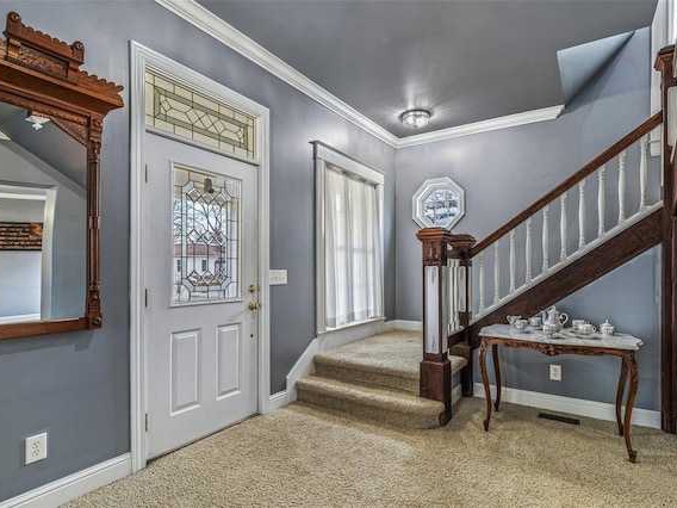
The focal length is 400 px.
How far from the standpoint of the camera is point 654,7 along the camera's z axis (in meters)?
2.64

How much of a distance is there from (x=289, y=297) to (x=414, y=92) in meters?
2.27

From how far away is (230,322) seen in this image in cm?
300

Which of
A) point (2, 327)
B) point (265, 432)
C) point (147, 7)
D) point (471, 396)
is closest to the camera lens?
point (2, 327)

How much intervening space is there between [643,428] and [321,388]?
95.5 inches

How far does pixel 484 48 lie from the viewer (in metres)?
3.06

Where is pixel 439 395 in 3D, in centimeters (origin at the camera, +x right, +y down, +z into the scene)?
(76, 106, 298)

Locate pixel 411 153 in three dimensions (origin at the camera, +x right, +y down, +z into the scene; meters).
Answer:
(0.97, -1.33, 5.22)

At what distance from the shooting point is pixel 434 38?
2.93 meters

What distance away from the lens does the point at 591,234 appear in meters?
3.86

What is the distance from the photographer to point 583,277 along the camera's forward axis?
123 inches

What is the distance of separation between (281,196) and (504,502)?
2626 millimetres

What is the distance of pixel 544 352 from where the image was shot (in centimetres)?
269

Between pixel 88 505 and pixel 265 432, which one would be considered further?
pixel 265 432

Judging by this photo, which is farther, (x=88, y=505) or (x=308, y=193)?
(x=308, y=193)

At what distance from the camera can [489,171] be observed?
4647mm

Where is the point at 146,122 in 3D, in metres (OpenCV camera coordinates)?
(-1.17, -0.80, 2.44)

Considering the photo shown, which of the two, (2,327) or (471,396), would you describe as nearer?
(2,327)

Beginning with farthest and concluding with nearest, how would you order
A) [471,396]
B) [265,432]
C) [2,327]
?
[471,396]
[265,432]
[2,327]

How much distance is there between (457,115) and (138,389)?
3.95 metres

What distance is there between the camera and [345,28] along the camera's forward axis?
2820 millimetres

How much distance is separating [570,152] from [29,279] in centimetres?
468

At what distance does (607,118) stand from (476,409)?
3.09 m
